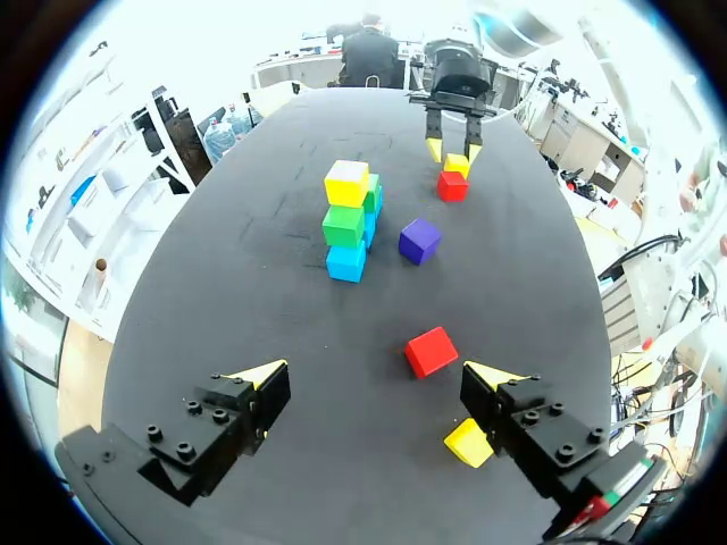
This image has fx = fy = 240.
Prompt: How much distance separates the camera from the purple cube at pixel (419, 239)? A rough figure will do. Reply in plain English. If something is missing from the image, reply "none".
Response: Close to 23 cm.

